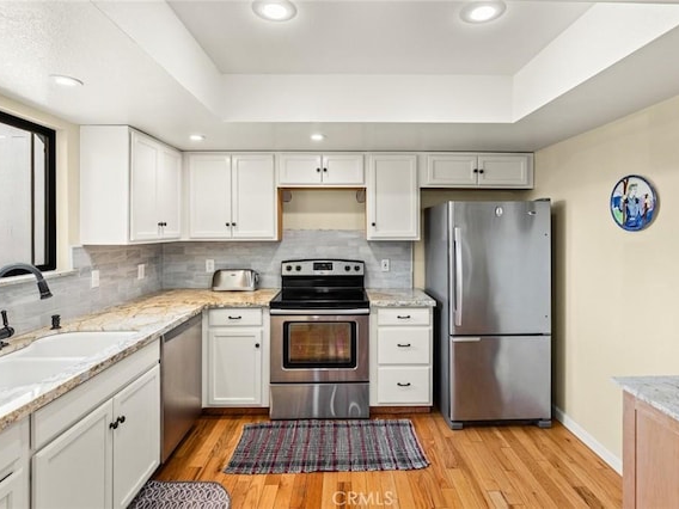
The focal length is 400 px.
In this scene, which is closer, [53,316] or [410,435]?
[53,316]

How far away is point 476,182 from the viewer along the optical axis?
3311 mm

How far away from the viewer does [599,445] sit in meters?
2.51

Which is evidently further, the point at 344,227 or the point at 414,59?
the point at 344,227

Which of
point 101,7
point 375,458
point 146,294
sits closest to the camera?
point 101,7

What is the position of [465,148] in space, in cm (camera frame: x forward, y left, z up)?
(322, -104, 87)

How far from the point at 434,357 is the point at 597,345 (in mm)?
1171

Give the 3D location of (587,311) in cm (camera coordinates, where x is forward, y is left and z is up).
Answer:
(266, -169, -39)

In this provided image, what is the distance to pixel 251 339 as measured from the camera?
306cm

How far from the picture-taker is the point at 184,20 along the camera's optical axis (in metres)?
1.87

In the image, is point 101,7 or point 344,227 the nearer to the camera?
point 101,7

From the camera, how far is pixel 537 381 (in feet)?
9.43

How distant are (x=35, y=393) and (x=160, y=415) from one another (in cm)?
107

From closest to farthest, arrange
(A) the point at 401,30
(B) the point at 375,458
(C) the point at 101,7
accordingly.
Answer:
(C) the point at 101,7 → (A) the point at 401,30 → (B) the point at 375,458

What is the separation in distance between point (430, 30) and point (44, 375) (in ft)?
7.92

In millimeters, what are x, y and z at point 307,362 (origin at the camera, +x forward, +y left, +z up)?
(3024, 239, -823)

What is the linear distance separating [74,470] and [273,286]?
89.6 inches

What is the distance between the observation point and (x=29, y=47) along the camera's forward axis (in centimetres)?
149

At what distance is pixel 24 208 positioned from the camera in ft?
7.45

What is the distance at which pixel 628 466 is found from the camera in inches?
60.7

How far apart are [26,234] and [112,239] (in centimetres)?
43

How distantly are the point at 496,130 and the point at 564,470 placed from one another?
2.19 metres

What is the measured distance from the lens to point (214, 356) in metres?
3.06
